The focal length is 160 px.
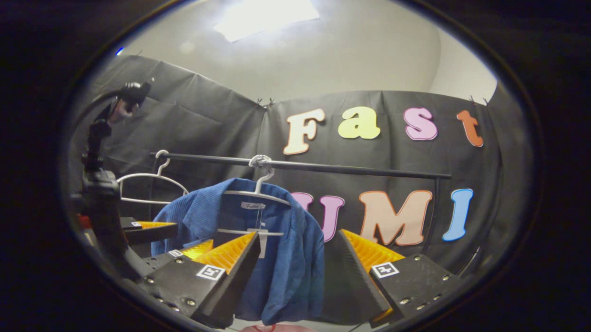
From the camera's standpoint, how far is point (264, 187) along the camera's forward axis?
1.072 feet

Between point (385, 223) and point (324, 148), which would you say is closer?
point (385, 223)

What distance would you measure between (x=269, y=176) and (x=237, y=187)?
0.257ft

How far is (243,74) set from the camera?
1.289 metres

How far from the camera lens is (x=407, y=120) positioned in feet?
2.134

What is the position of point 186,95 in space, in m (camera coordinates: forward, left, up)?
(0.687, 0.704, 0.518)

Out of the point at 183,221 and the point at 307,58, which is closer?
the point at 183,221

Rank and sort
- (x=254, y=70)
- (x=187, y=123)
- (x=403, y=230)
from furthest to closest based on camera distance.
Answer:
(x=254, y=70), (x=187, y=123), (x=403, y=230)

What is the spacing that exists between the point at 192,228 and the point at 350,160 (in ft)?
2.396

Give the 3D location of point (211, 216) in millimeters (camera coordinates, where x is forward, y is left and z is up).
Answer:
(222, 146, -97)

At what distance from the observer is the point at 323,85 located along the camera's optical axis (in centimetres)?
107.4

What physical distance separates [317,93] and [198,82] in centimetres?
93.7

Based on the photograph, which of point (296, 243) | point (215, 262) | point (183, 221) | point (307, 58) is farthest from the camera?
point (307, 58)

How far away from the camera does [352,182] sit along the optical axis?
2.269ft

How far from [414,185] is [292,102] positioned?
3.569ft

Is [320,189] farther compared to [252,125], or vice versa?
[252,125]

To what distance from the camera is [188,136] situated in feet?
2.320

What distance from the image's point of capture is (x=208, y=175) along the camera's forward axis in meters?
0.770

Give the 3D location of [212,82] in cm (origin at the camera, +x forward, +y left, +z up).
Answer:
(85.5, 62.5, 72.5)

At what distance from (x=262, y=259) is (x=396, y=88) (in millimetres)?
1262

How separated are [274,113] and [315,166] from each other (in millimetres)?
1034

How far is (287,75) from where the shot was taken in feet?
3.880

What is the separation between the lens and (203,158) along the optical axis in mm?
339
